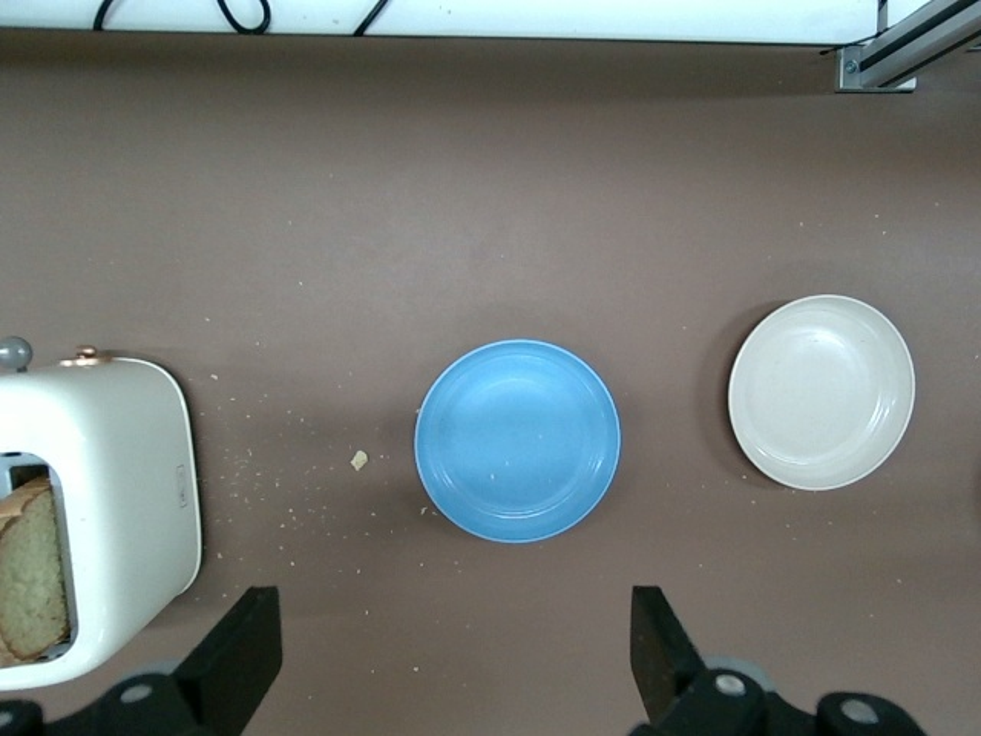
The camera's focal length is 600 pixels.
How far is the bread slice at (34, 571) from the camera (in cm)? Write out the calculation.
Physical span ≈ 11.8 cm
Edge pixels: (34, 479), (34, 660)
Apparent span = 660 - 479 = 181 px
Distance = focal length * physical span / apparent span = 600 * 11.8 / 181 = 39.1 cm
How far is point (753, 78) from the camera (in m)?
0.59
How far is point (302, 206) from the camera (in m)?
0.56
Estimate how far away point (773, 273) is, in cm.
60.4
